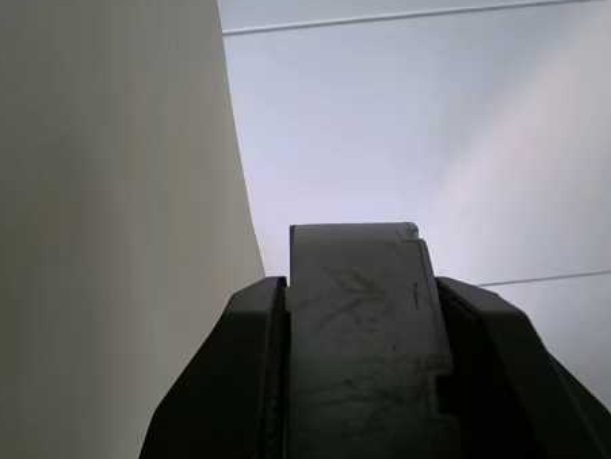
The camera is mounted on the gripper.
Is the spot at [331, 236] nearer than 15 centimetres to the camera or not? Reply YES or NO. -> YES
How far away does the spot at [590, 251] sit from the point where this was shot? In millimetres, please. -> 860 millimetres
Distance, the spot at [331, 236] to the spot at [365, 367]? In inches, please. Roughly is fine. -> 1 inch
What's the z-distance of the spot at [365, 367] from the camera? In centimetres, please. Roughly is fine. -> 8 centimetres
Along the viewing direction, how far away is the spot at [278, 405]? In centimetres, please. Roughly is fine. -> 7 centimetres
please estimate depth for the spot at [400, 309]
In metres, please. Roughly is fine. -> 0.08 metres
